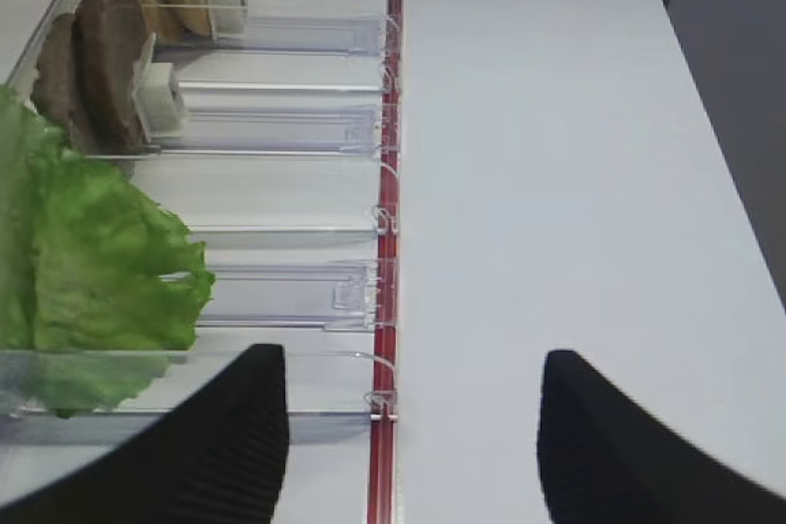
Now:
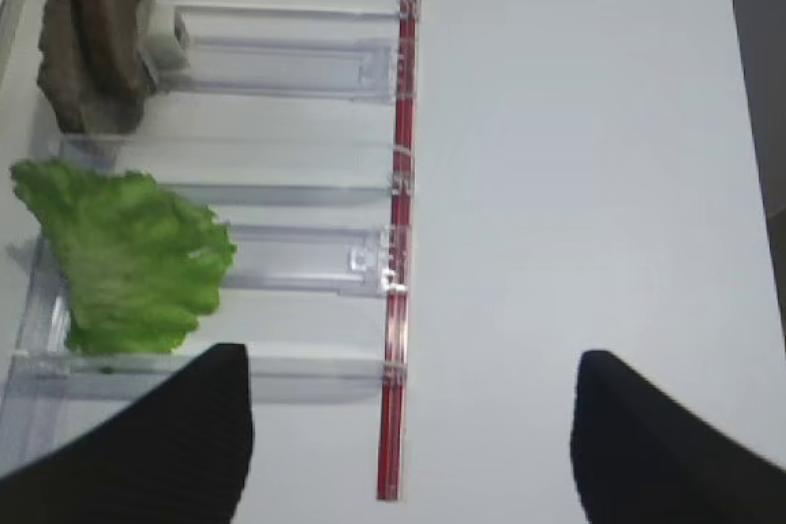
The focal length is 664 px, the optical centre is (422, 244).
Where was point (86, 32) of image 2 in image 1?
[82, 62]
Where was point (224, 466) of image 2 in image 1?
on the gripper
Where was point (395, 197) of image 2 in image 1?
[381, 237]
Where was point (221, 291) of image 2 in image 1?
[197, 329]
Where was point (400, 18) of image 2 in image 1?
[384, 93]
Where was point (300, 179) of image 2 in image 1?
[286, 225]
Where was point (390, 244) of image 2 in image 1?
[378, 278]
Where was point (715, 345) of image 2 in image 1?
[734, 372]
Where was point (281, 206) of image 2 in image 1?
[265, 249]
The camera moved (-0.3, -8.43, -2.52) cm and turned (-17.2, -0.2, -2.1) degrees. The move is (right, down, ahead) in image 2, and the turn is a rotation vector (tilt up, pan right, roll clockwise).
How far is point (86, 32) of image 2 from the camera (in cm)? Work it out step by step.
Same point in image 1: (82, 62)
Lens distortion: small
Without the rotation = (82, 62) rotated by (17.2, 0.2, 2.1) degrees = (47, -194)
Disparity in y = -194 − 32 = -226 px
Pixels from centre = -194 − 244 = -438 px
Depth = (focal length × move down − pixels from centre × move ahead) / disparity = (664 × (-8.43) − (-438) × (-2.52)) / (-226) = (-5597.52 − 1103.76) / (-226) = -6701.28 / (-226) = 29.7 cm
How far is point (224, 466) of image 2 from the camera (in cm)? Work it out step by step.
Same point in image 1: it moves with the camera, so can't triangulate
Estimated depth ≈ 10.6 cm
